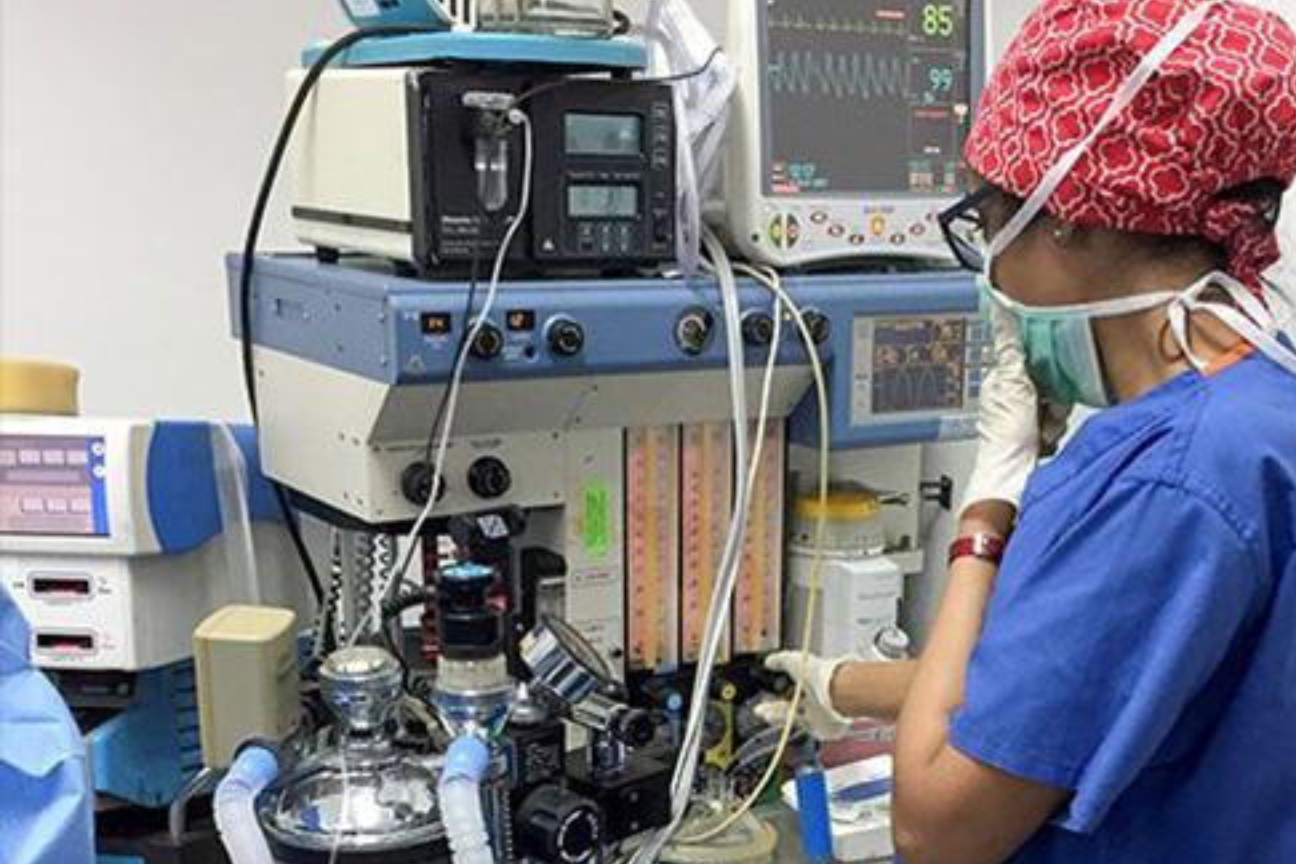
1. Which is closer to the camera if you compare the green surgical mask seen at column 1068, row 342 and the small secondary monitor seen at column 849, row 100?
green surgical mask
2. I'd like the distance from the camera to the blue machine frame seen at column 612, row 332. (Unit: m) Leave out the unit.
2.17
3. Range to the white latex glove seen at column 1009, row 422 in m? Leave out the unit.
1.90
